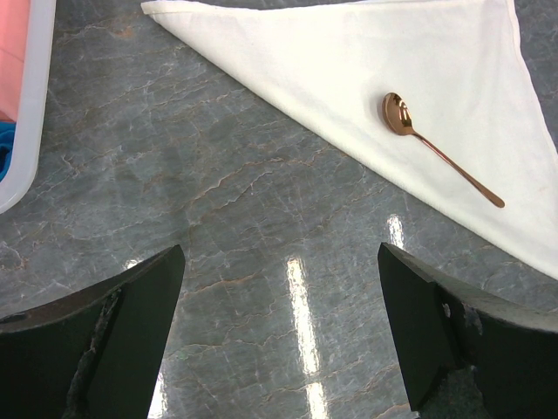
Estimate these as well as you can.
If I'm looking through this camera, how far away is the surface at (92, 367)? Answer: 80 millimetres
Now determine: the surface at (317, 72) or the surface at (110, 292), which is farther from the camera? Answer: The surface at (317, 72)
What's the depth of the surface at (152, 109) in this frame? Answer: 331 millimetres
